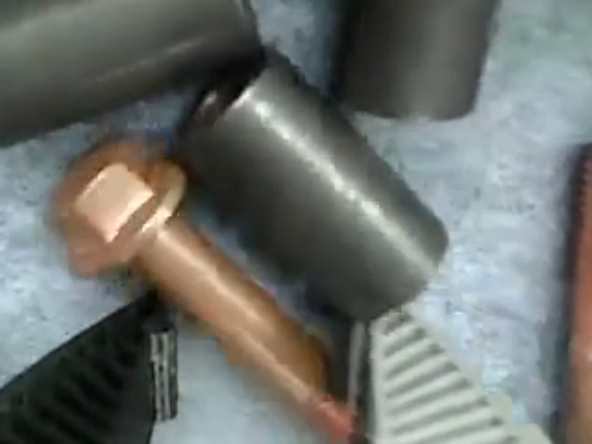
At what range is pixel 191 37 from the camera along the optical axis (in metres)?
0.097

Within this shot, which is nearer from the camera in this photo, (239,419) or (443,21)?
(443,21)

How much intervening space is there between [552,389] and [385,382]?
4.6 cm

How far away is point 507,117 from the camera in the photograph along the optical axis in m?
0.118

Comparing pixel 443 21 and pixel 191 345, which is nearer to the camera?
pixel 443 21

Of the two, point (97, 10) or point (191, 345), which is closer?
point (97, 10)

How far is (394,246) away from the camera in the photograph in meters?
0.108

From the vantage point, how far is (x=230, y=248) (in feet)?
0.404

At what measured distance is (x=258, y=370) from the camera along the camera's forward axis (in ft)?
0.405

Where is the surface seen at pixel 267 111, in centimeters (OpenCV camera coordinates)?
(-0.3, -1.3, 10.0)

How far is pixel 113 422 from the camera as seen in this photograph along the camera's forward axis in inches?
4.00

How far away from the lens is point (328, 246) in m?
0.107

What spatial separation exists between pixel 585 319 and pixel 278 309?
43 mm

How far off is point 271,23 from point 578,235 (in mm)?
54

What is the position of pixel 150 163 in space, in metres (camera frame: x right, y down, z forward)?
(-0.019, -0.008, 0.111)

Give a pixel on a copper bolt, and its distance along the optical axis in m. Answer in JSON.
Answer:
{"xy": [200, 280], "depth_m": 0.114}

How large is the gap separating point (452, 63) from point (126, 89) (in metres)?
0.039

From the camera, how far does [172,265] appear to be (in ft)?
0.369
